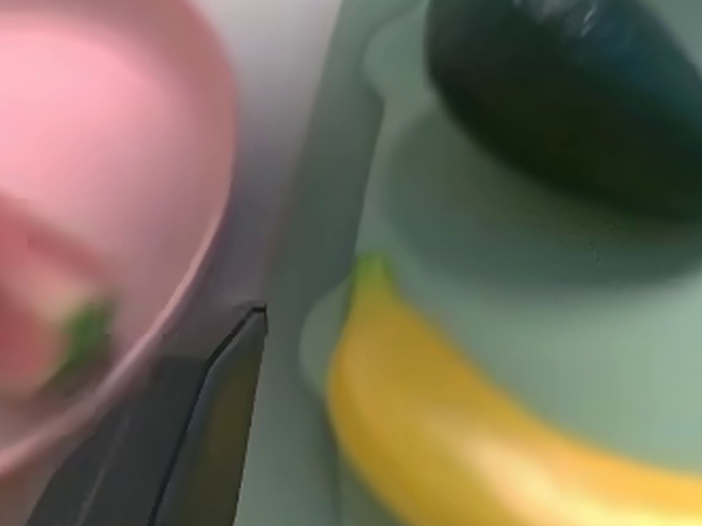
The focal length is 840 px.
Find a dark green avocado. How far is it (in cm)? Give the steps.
Position in the image: (548, 58)
Edges: (517, 165), (660, 22)
Apparent span = √((660 - 517)² + (165 - 22)²) = 202 px
Actual span ≈ 5.1 cm
Distance = focal length × actual span / apparent span = 840 × 5.1 / 202 = 21.2 cm
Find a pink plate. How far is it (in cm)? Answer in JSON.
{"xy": [37, 55], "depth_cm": 27.6}
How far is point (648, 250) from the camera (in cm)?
22.9
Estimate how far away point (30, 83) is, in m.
0.272
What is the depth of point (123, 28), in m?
0.275
